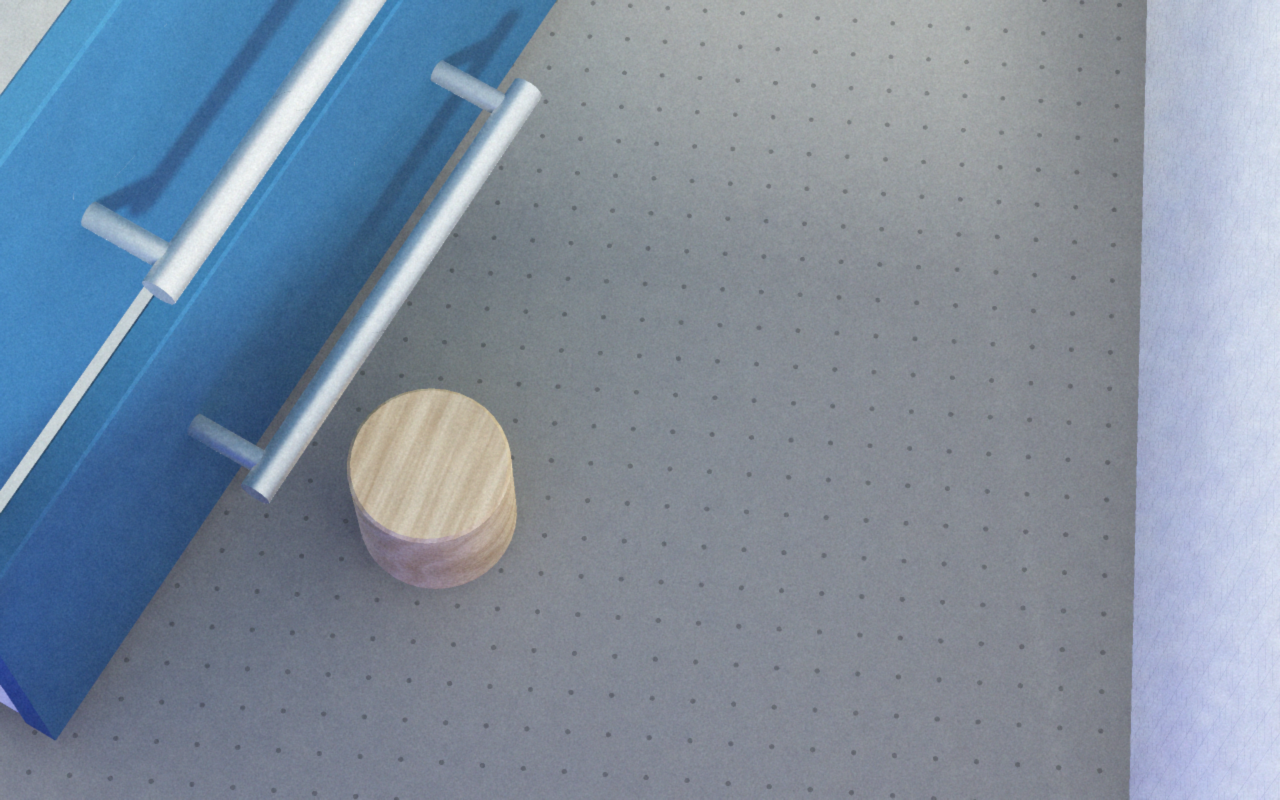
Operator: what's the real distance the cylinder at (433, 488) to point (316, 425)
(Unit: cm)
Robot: roughly 5.0 cm
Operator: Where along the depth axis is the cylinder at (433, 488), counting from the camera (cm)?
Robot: roughly 107.7 cm
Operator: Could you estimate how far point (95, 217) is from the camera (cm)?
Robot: roughly 90.9 cm
